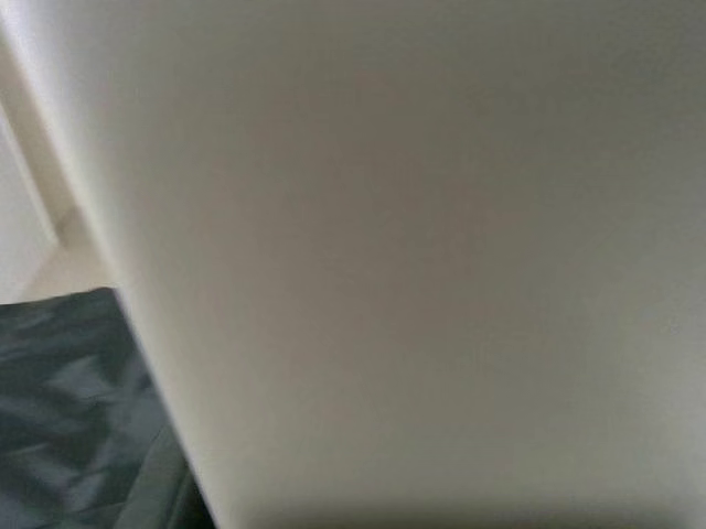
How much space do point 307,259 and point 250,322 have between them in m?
0.017

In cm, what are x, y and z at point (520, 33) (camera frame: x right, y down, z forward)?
(2.2, -3.1, 6.1)

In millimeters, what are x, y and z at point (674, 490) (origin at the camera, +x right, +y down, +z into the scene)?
(59, 42, 82)

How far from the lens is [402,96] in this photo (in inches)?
2.65

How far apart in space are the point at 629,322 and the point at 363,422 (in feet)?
0.171

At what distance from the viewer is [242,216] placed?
7.5 cm

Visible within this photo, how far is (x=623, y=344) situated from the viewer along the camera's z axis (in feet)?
0.255

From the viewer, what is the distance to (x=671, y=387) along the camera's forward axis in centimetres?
7.8

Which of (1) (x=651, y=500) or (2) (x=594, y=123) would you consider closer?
(2) (x=594, y=123)

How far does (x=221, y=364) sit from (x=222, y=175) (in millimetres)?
37

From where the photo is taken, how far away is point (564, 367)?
0.081 metres

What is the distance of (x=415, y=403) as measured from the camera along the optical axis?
0.287 ft

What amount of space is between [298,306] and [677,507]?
6.8 cm

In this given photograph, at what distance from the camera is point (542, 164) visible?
6.6 centimetres

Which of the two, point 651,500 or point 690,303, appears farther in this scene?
point 651,500

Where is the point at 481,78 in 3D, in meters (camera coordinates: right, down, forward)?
(0.018, -0.027, 0.064)

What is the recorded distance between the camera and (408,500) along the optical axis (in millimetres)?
97

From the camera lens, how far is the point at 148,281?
0.081 meters

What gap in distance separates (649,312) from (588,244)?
17mm

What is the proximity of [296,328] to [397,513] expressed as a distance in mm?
50
